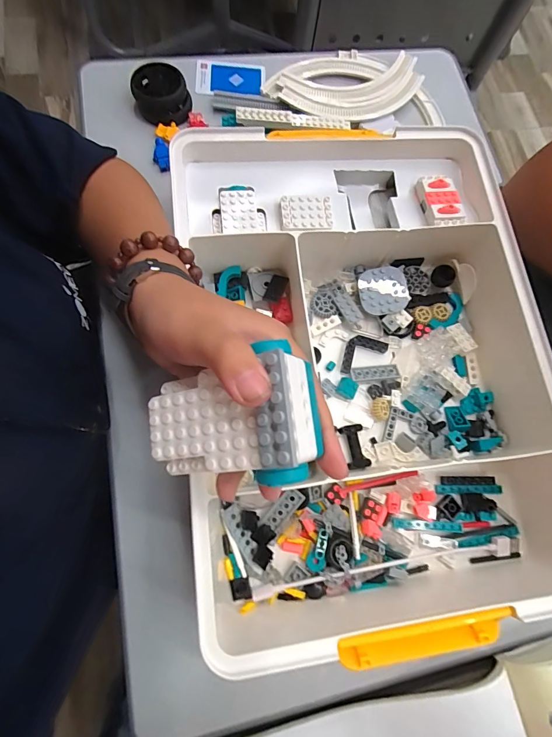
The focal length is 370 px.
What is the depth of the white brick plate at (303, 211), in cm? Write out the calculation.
Edge pixels: (280, 213), (332, 213)
Physical span: about 4.7 cm
Span in the image = 332 - 280 = 52 px
Depth = focal length * physical span / span in the image = 370 * 4.7 / 52 = 33.4 cm
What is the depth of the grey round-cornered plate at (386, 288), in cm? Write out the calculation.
Edge pixels: (357, 291), (409, 291)
Physical span: about 5.1 cm
Span in the image = 409 - 357 = 52 px
Depth = focal length * physical span / span in the image = 370 * 5.1 / 52 = 36.3 cm
